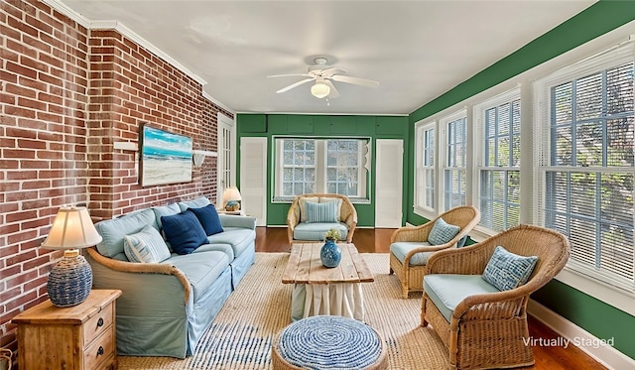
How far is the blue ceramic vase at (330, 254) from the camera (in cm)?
287.3
